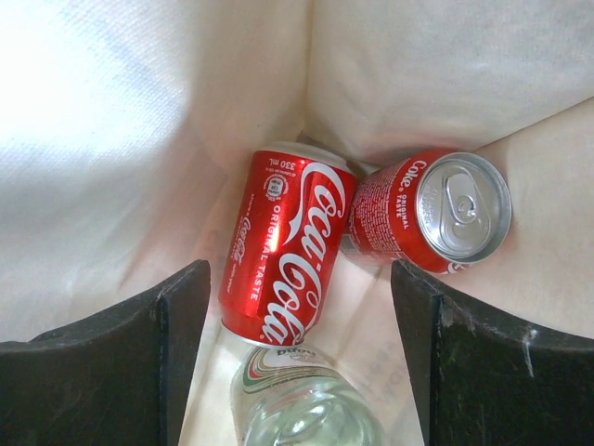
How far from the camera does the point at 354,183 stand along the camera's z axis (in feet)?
0.72

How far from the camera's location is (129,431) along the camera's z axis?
0.08m

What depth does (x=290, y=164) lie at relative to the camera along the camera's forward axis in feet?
0.66

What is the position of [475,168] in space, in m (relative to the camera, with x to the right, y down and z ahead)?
(0.084, -0.029, 0.177)

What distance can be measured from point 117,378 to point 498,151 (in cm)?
18.3

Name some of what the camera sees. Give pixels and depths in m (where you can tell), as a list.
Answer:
- clear bottle [302, 400]
- red cola can [288, 246]: 0.203 m

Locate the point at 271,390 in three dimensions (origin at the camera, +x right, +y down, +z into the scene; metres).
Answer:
(-0.015, 0.075, 0.167)

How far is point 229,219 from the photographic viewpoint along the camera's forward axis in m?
0.23

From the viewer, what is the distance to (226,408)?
24.6cm

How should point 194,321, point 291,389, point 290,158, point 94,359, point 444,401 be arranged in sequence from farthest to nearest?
point 290,158 > point 291,389 > point 194,321 > point 444,401 > point 94,359

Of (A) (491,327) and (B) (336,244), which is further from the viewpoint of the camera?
(B) (336,244)

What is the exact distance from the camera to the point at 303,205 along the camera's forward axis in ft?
0.66

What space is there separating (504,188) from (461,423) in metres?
0.13

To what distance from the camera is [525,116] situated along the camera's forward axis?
0.475 ft

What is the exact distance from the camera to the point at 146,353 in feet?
0.29

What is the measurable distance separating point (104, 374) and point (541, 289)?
0.18 metres

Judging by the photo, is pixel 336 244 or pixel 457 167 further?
pixel 336 244

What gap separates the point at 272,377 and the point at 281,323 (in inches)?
1.31
